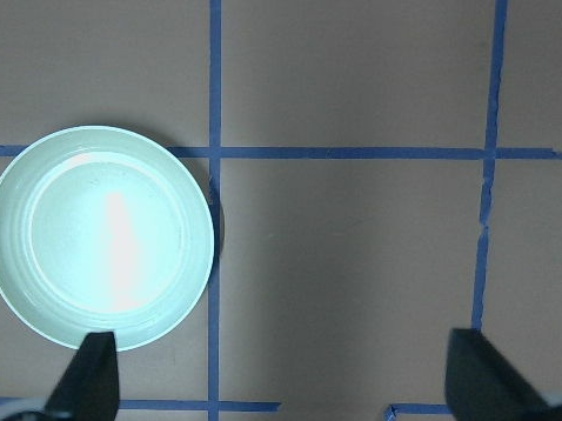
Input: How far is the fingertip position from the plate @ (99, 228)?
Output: 358 millimeters.
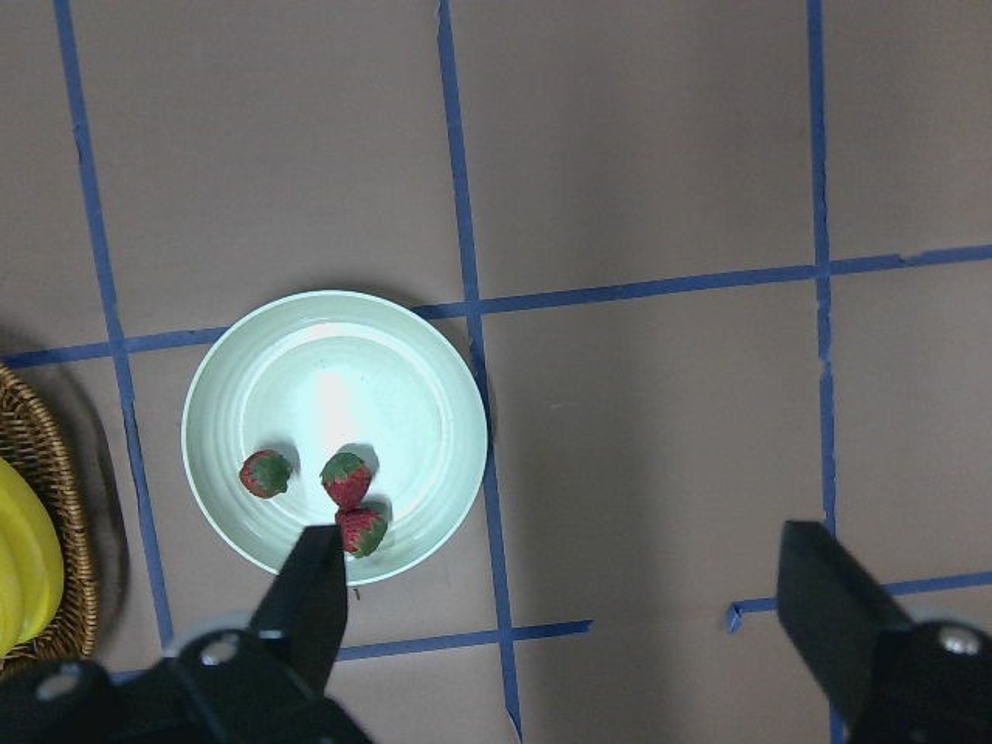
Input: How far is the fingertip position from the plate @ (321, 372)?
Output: 355 millimeters.
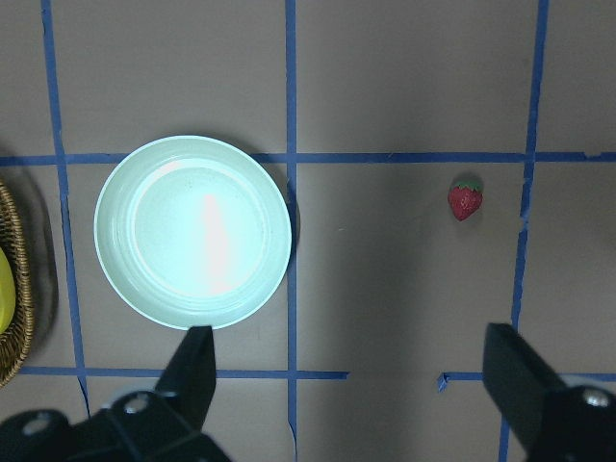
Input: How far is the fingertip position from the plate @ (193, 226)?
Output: 338 millimeters.
